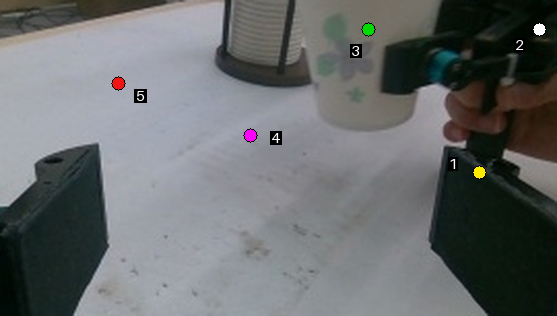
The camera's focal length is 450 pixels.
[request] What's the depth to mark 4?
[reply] The camera is separated from mark 4 by 33.2 cm.
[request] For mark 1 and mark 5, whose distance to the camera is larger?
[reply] In this photo, of mark 1 and mark 5, the more distant one is mark 5.
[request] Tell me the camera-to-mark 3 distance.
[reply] Mark 3 appears at a camera distance of 20.8 cm.
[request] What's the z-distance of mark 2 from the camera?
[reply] From the viewpoint of this photo, mark 2 is 22.2 cm away.
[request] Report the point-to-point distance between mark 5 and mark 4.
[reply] Mark 5 and mark 4 are 13.1 cm apart.
